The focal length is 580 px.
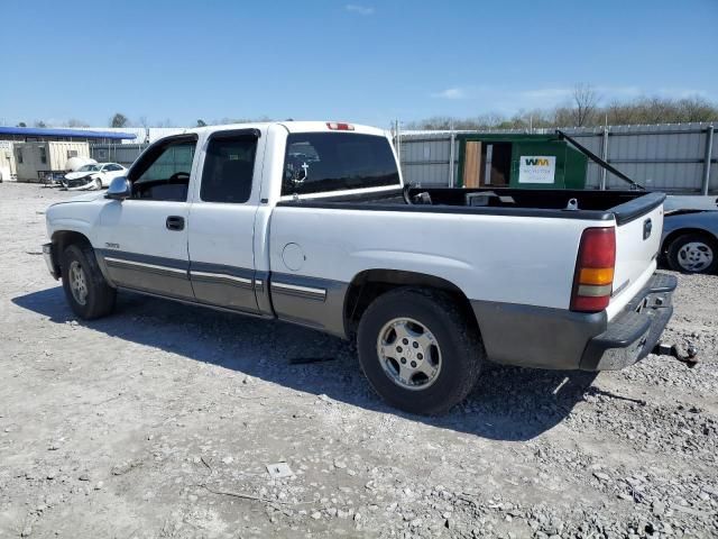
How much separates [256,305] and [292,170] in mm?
1087

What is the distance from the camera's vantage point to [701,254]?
7.72 m

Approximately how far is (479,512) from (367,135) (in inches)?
137

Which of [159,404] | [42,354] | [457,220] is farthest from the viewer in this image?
[42,354]

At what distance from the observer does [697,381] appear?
4219mm

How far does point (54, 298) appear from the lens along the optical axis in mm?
7246

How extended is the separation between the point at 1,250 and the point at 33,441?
351 inches

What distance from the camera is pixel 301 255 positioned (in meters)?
4.10

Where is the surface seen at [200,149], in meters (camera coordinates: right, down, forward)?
(-1.33, -1.00, 4.82)

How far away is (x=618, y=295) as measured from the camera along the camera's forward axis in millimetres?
3377

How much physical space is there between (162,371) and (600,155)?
1629cm

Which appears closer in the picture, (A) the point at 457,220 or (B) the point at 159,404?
(A) the point at 457,220

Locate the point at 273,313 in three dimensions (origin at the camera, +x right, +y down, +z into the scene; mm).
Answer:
(-660, 341, 4426)

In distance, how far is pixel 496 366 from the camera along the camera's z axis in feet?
15.0

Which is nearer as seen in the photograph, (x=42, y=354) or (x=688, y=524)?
(x=688, y=524)

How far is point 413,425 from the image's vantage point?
3.69 m

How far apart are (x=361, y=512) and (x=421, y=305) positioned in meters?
1.29

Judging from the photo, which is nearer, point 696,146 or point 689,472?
point 689,472

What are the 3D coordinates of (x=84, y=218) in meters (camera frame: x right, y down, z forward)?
(-2.76, -0.51, 5.80)

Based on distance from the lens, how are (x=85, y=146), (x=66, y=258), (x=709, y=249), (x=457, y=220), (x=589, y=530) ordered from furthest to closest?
(x=85, y=146) → (x=709, y=249) → (x=66, y=258) → (x=457, y=220) → (x=589, y=530)

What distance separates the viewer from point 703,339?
5.08m

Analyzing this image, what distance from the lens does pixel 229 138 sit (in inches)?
183

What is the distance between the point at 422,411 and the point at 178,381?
1958 millimetres
